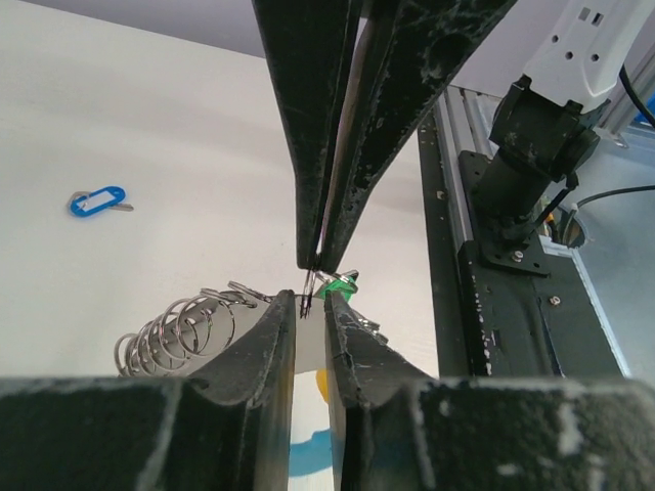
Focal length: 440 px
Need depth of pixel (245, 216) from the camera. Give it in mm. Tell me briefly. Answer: Seen from the camera, pixel (245, 216) lies at a depth of 410 millimeters.
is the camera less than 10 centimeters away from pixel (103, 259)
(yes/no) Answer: no
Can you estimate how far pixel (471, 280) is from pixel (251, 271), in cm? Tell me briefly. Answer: A string stretched from pixel (251, 271) to pixel (471, 280) would measure 20.2 centimeters.
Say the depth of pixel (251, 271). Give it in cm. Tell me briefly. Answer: The range from the camera to pixel (251, 271) is 36.6 centimeters.
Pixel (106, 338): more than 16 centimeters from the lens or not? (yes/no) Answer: yes
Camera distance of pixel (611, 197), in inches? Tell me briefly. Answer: Relative to the camera, pixel (611, 197) sits at a depth of 22.8 inches.
